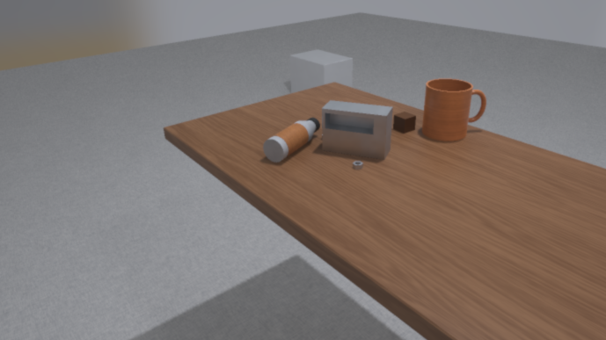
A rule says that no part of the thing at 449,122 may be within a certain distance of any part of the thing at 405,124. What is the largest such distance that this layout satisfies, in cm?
1.4cm.
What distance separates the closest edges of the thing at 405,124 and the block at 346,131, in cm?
8.7cm.
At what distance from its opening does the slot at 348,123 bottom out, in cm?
2.6cm.
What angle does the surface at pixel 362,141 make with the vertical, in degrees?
0°.
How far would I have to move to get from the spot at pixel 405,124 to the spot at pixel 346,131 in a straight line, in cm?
15.9cm.
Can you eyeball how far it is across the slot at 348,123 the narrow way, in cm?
3.1cm.
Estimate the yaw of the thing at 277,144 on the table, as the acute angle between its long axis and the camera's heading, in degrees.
33°.
